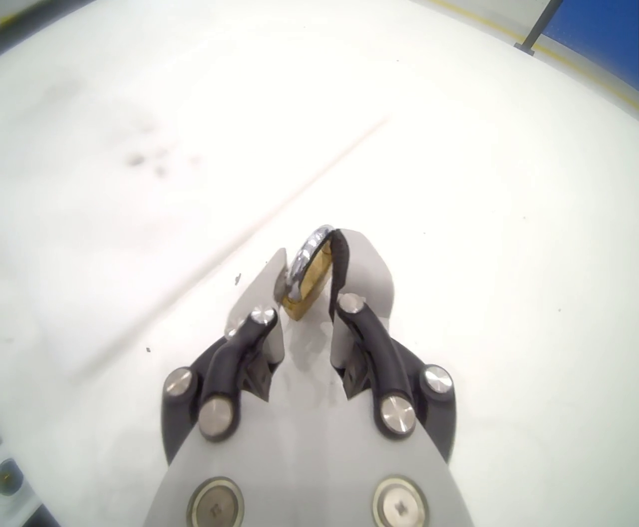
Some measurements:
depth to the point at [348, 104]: 219 millimeters
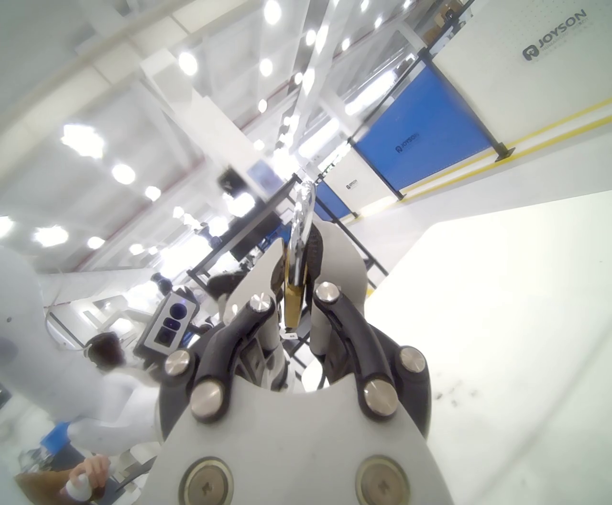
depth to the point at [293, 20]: 4286 millimeters
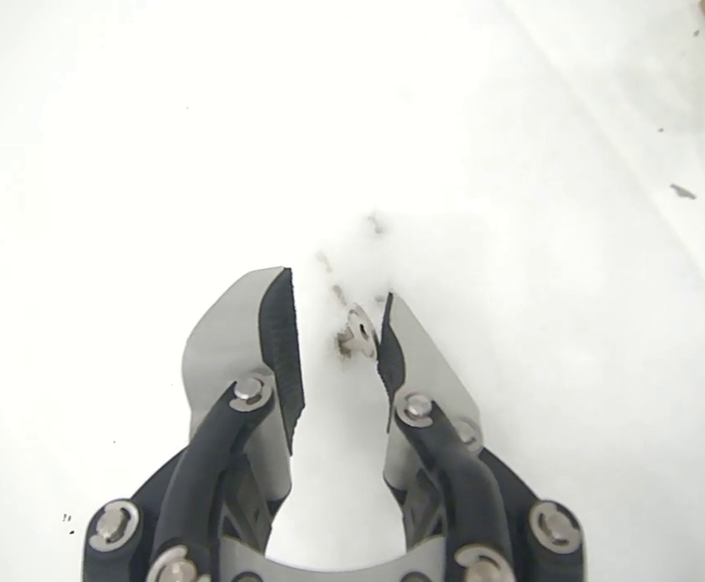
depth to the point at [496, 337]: 138 millimeters
